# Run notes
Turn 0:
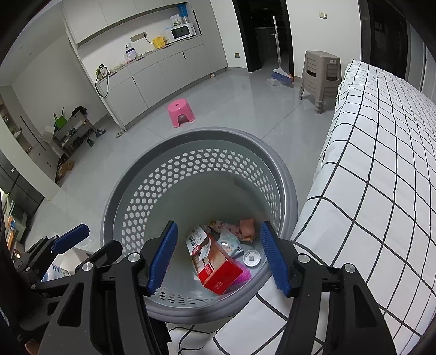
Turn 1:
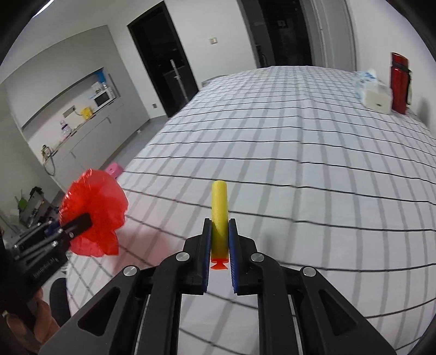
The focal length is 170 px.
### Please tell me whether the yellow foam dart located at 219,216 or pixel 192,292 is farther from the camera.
yellow foam dart located at 219,216

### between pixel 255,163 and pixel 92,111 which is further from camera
pixel 92,111

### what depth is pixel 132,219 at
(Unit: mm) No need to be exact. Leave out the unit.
237

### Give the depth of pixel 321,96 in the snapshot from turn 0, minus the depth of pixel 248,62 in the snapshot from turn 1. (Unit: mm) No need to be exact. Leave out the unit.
-471

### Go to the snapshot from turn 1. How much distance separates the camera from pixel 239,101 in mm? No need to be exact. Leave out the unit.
435

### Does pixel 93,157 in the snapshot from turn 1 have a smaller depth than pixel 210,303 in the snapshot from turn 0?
nope

